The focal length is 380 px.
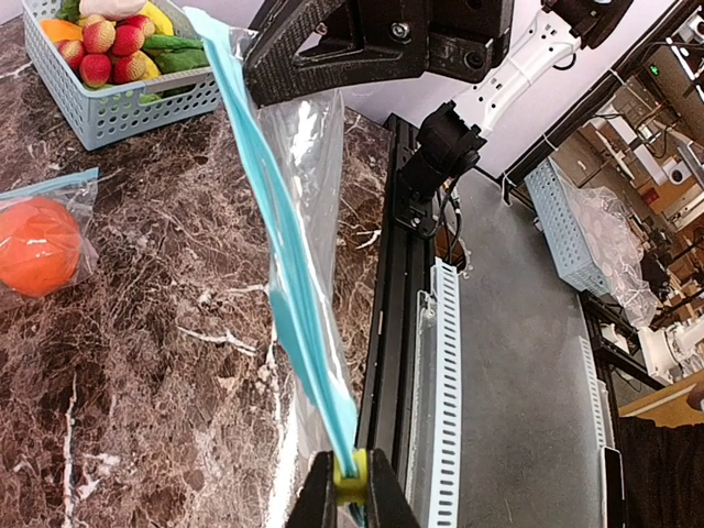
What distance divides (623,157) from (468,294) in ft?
12.850

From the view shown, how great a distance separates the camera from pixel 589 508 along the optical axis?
396 mm

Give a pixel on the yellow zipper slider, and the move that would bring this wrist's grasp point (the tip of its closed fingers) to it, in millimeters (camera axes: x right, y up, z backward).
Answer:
(351,483), offset (0, 2, 13)

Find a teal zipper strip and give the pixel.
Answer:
[288, 276]

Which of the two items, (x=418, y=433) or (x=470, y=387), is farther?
(x=470, y=387)

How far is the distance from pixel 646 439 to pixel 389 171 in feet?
2.840

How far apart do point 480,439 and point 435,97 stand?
24.09 inches

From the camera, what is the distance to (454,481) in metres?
0.333

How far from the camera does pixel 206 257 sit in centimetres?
34.3

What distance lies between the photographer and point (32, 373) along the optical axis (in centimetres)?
20.9

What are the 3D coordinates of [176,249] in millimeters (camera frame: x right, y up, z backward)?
(-155, 15, -330)

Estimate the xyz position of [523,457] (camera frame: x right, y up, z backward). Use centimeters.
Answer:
(22.5, -23.8, -39.2)

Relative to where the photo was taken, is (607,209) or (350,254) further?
(607,209)

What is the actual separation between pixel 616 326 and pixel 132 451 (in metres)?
0.927

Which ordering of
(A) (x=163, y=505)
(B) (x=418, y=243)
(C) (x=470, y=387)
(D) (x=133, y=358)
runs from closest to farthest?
(A) (x=163, y=505)
(D) (x=133, y=358)
(C) (x=470, y=387)
(B) (x=418, y=243)

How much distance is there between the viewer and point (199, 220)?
360 millimetres

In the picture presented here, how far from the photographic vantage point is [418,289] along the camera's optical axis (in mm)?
459

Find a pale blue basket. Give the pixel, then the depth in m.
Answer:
[111, 105], 0.301 m

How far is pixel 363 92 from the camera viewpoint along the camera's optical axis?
26.85 inches

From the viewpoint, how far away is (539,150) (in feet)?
2.243
